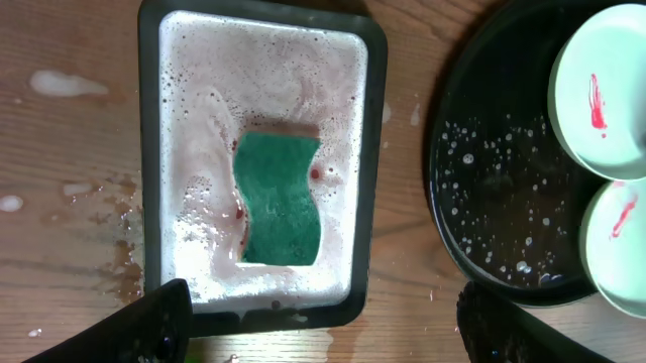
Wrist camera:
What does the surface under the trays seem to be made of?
Wood
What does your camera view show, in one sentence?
A green, wavy-sided sponge lies in a dark-rimmed rectangular tray with soapy liquid, next to a round black tray holding two pale dishes with red smears, all on a wet wooden surface.
Please report the distance between the lens and the sponge at (280, 197). Write numbers in words.
Eleven inches.
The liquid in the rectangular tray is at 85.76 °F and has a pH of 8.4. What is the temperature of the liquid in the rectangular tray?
85.76 °F
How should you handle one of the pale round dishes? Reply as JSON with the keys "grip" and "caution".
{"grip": "Hold it gently but securely by the rim", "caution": "It may be wet and slippery, so lift it slowly and avoid knocking the other dish"}
What's the distance between the black tray at (495, 192) and the sponge at (280, 197)? Write numbers in words.
Nine inches.
